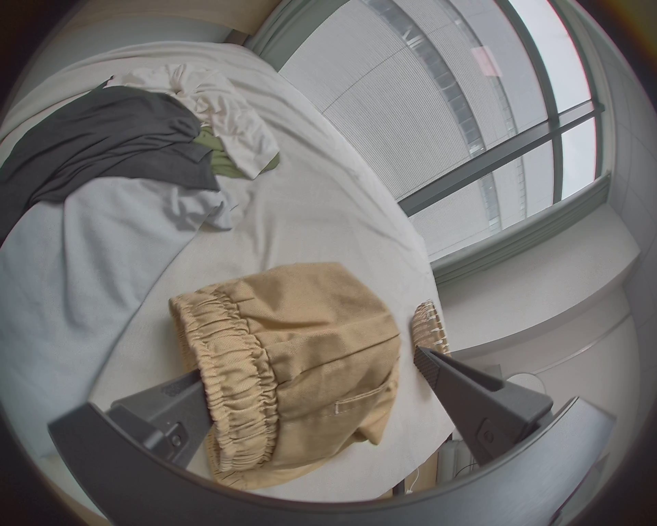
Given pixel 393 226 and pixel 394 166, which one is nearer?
pixel 393 226

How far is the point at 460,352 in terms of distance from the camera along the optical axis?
1.46m

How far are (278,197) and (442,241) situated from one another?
172.0 centimetres

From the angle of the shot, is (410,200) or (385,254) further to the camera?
(410,200)

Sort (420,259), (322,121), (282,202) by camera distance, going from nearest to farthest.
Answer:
(282,202) < (322,121) < (420,259)

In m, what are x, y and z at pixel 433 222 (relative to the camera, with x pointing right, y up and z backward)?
(0.928, 0.353, -1.393)

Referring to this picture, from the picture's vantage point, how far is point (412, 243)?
1055 millimetres

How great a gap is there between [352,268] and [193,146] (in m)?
0.37

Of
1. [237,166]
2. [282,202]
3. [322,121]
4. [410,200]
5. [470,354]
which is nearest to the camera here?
[237,166]

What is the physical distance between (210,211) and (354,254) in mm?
321

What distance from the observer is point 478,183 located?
1.05 m

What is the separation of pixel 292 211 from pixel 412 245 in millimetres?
901

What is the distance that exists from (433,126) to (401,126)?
0.22m

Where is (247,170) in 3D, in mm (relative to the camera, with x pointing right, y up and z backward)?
(-139, 160, -268)

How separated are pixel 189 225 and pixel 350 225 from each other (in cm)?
37.6

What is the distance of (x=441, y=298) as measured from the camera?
1792 mm

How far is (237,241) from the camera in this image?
0.22m

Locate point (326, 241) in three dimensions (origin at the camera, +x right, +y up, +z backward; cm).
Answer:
(-0.3, 4.5, -36.4)

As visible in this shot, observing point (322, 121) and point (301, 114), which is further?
point (322, 121)

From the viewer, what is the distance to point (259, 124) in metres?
0.28

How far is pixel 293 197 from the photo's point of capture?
13.36 inches

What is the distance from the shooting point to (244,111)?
25.6 centimetres

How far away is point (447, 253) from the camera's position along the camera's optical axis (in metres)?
1.63
